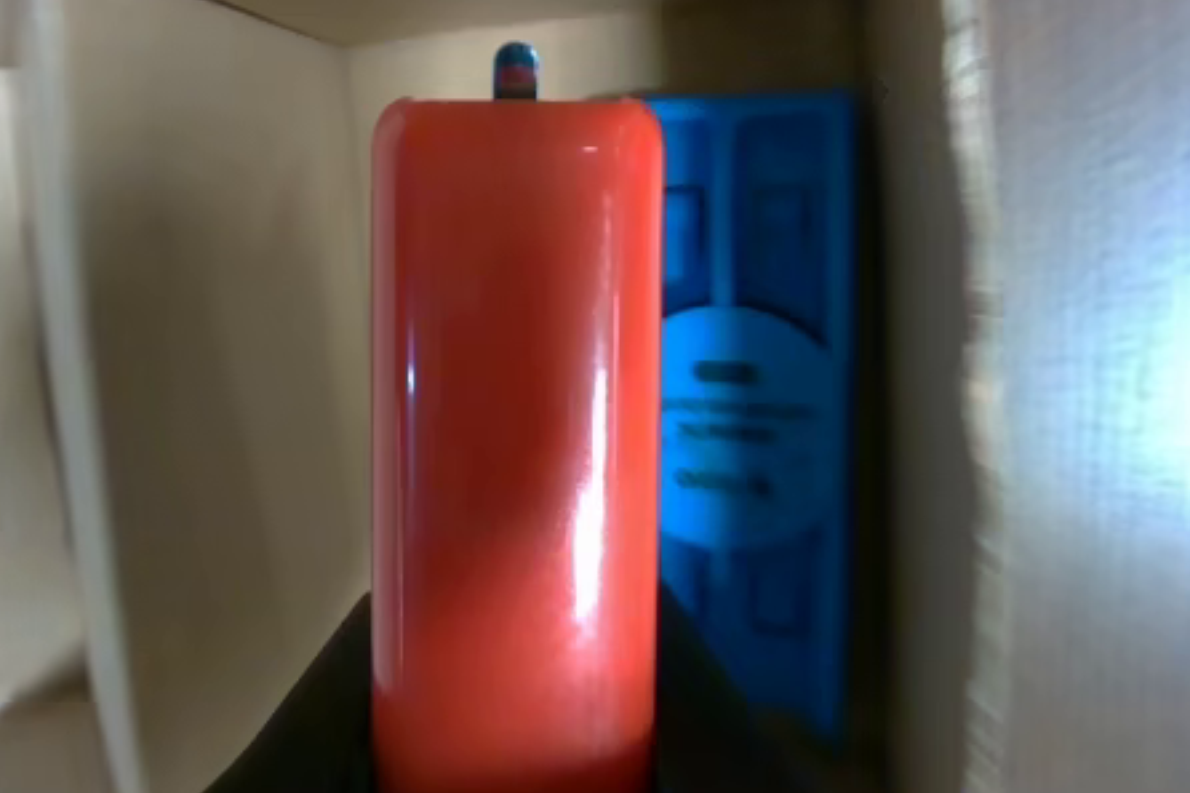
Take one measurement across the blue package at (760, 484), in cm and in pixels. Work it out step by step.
Actual size ~ 13.3 cm
Endpoints: (752, 96), (765, 705)
Apparent size = sqrt((765 - 752)**2 + (705 - 96)**2) = 609 px
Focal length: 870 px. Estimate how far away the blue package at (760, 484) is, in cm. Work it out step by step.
Distance from the camera = focal length * actual size / apparent size = 870 * 13.3 / 609 = 19.0 cm
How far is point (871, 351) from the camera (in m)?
0.19
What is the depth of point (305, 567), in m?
0.21
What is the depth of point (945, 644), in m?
0.13
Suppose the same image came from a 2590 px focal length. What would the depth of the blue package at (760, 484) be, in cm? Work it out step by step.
Distance from the camera = focal length * actual size / apparent size = 2590 * 13.3 / 609 = 56.6 cm
